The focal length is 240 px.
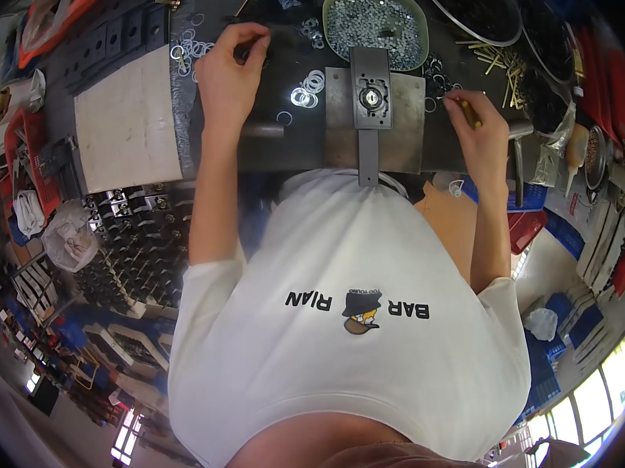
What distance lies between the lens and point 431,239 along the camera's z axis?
0.336 metres

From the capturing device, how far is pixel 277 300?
259 millimetres

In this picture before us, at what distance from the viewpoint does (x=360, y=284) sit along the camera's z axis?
26.7 cm

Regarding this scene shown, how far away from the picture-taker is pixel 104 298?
1.069m

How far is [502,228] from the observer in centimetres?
27.8

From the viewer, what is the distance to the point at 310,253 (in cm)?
30.3

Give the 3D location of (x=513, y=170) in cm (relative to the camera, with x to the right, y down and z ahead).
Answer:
(38.3, -11.6, 32.7)

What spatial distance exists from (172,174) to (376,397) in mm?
441

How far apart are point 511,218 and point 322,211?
4.134 ft

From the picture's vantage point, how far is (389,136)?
32.0 cm

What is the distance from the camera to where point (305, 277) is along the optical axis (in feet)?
0.911

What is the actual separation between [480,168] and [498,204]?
0.066 metres

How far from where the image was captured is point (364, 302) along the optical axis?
24.6 centimetres

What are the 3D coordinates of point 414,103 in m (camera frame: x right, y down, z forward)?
(0.148, -0.185, 0.286)

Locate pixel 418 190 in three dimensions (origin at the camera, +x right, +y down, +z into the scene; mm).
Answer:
(276, -112, 576)

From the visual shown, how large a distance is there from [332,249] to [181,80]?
1.187 ft
